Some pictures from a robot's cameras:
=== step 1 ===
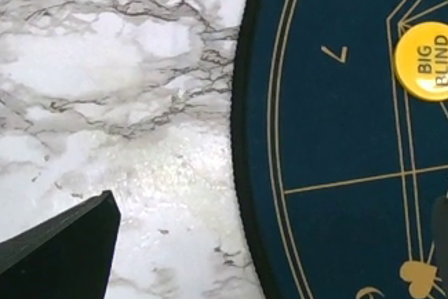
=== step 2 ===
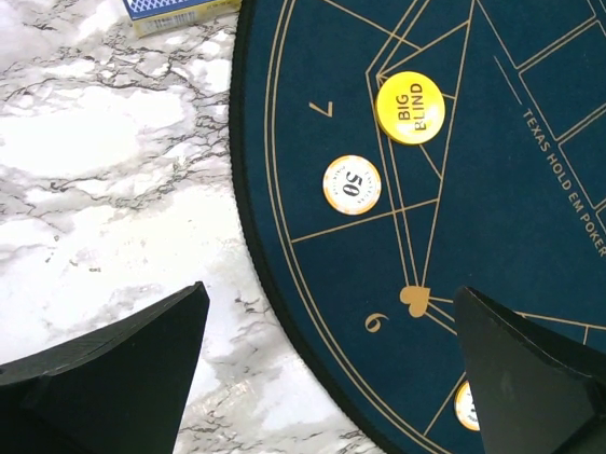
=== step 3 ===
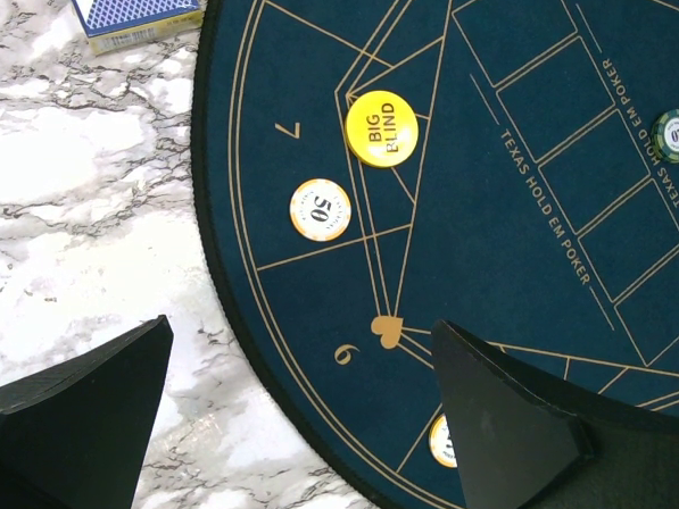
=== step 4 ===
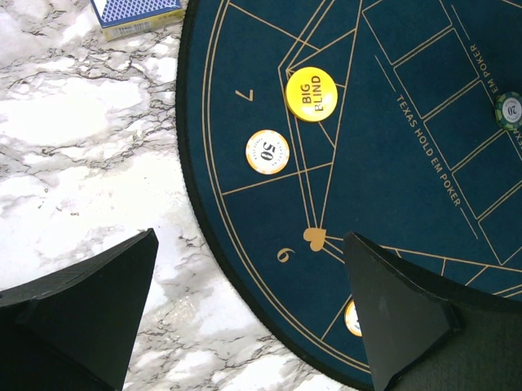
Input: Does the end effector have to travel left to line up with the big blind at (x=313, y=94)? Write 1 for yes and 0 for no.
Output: 0
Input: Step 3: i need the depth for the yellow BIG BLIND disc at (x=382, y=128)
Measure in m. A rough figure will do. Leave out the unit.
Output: 0.30
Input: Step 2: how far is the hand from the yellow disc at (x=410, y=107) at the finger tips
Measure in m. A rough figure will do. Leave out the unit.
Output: 0.19
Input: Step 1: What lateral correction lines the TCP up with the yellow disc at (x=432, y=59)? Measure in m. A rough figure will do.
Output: 0.09 to the right
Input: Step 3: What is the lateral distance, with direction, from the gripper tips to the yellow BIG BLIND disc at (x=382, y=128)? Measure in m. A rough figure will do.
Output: 0.05 to the right
